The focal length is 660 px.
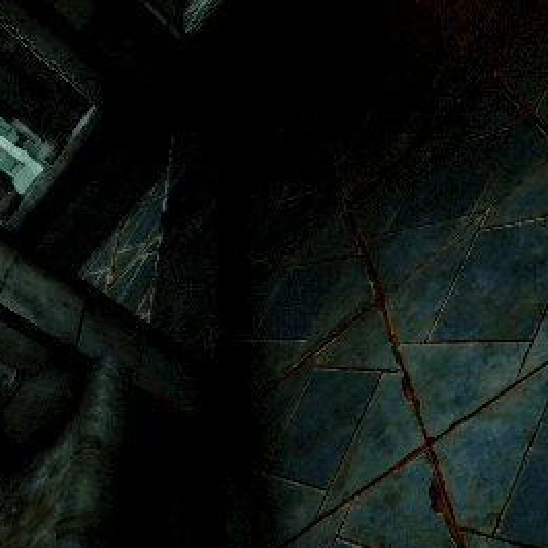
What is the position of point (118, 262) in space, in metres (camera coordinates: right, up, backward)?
(-1.70, 0.05, -7.62)

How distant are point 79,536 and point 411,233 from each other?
209 centimetres

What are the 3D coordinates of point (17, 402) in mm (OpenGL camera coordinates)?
(-977, -510, -2546)

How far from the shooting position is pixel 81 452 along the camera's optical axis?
2.31m

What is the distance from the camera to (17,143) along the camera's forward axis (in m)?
20.2

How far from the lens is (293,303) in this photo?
12.0ft

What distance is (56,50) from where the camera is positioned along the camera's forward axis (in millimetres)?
7776

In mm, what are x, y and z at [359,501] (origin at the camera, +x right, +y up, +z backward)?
(323, -858, -2343)

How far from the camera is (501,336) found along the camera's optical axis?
2340 millimetres

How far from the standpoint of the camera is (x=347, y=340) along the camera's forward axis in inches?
121

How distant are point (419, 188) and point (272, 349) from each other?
1120 millimetres

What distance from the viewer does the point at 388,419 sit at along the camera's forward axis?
2517mm

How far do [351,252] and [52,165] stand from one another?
19.4 feet

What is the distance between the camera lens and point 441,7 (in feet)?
15.3

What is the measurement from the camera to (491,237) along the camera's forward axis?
2.75 metres
